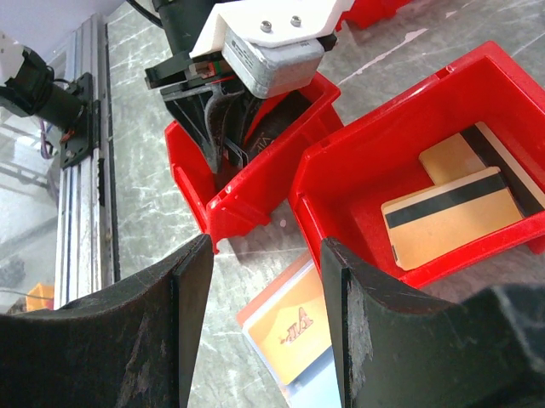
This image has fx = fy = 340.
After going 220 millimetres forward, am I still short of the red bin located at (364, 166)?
no
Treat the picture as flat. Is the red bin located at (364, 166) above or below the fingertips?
above
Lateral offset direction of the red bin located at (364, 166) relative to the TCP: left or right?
right
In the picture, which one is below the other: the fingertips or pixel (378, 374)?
pixel (378, 374)
